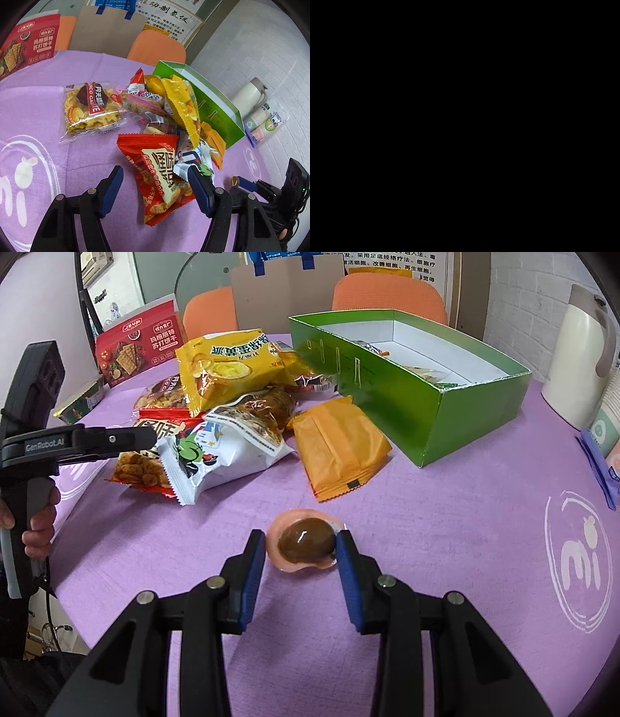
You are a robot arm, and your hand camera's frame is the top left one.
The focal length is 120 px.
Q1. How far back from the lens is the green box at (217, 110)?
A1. Approx. 239mm.

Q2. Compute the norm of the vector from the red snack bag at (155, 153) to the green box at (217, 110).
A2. Approx. 200mm.

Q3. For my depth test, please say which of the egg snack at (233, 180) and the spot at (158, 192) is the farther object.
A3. The egg snack at (233, 180).

